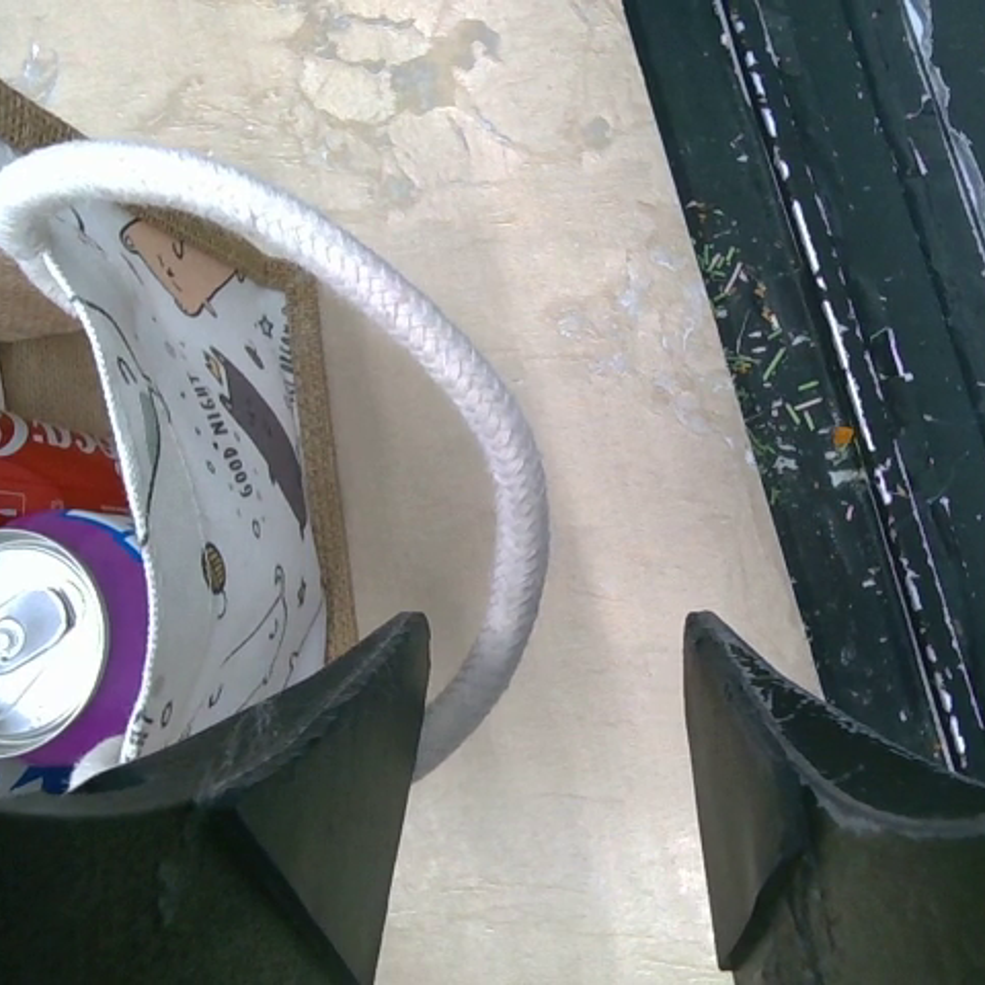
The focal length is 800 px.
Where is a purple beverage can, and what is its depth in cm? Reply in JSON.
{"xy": [40, 600], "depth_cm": 18.7}
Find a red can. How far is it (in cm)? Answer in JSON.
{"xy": [3, 466], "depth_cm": 22.5}
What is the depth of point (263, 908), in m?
0.075
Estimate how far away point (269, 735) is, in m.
0.088
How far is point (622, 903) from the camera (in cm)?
27.9
